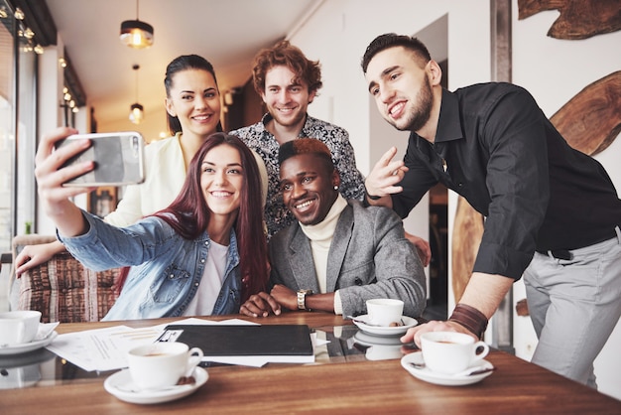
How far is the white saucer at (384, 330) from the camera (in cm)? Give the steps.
Edges: (352, 321), (418, 323)
Actual size ~ 16.2 cm
Apparent size = sqrt((418 - 352)**2 + (323 - 321)**2) = 66 px
Focal length ~ 510 px
Distance = focal length * actual size / apparent size = 510 * 16.2 / 66 = 125.2 cm
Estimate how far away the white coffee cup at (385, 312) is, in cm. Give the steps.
Edges: (367, 312), (403, 312)
Actual size ~ 9.2 cm
Apparent size = 403 - 367 = 36 px
Distance = focal length * actual size / apparent size = 510 * 9.2 / 36 = 130.3 cm
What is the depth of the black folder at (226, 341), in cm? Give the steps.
Edges: (157, 339), (311, 339)
Actual size ~ 35.5 cm
Apparent size = 311 - 157 = 154 px
Distance = focal length * actual size / apparent size = 510 * 35.5 / 154 = 117.6 cm
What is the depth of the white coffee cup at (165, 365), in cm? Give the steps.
Edges: (128, 365), (203, 356)
Actual size ~ 12.5 cm
Apparent size = sqrt((203 - 128)**2 + (365 - 356)**2) = 76 px
Distance = focal length * actual size / apparent size = 510 * 12.5 / 76 = 83.9 cm
